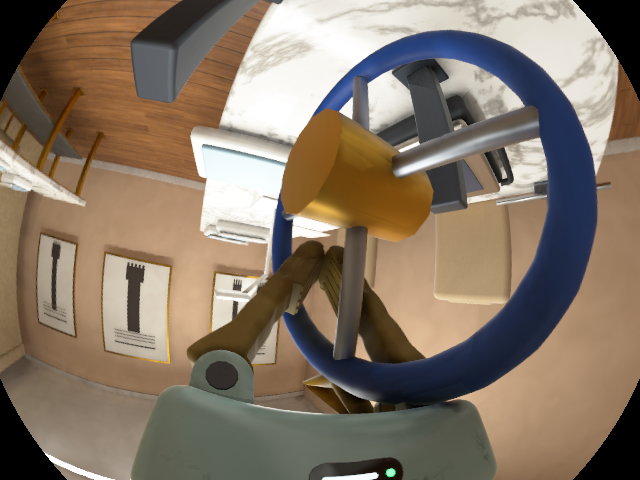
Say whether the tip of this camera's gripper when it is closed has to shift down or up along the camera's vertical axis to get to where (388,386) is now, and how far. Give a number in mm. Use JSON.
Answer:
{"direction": "down", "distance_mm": 33}

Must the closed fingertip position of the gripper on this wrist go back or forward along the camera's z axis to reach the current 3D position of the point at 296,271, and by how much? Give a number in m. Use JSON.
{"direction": "back", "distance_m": 0.034}

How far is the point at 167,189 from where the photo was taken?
7.246 ft

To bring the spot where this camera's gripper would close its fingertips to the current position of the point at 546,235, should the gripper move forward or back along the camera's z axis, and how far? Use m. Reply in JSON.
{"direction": "back", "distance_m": 0.107}

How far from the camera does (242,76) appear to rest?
0.733 feet

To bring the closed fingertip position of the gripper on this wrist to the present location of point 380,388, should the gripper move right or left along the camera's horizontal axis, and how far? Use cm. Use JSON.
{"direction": "right", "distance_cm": 1.9}

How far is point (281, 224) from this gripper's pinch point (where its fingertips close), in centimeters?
4.7

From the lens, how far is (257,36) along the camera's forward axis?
0.159 m

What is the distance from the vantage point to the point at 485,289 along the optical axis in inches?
32.20

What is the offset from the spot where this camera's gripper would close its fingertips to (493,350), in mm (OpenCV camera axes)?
(39, 12, -103)

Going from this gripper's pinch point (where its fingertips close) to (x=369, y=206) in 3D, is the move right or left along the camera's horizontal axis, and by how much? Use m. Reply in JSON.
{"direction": "right", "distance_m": 0.018}

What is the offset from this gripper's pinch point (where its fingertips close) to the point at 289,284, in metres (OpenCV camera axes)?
(-0.015, 0.006, -0.042)

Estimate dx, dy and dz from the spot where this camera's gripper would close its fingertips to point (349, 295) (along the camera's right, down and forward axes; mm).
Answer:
(11, 9, -51)

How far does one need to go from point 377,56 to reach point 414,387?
158 millimetres

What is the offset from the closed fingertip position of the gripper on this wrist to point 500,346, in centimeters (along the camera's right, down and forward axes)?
(4.0, 1.0, -10.4)

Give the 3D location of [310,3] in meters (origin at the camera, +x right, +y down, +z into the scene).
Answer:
(-0.010, -0.242, 0.115)

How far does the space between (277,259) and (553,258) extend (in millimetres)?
149

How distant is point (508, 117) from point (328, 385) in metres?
0.121

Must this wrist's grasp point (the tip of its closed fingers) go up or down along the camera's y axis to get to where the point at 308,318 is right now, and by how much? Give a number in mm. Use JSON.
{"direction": "down", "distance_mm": 32}

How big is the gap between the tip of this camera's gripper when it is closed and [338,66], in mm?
248
